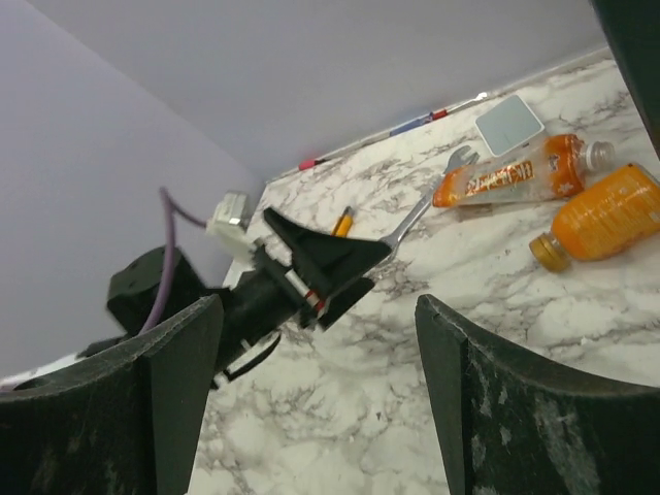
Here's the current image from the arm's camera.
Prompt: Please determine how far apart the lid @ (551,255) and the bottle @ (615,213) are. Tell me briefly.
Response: ~66 mm

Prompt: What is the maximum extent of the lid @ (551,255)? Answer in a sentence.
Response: I'd put the lid @ (551,255) at 42 mm.

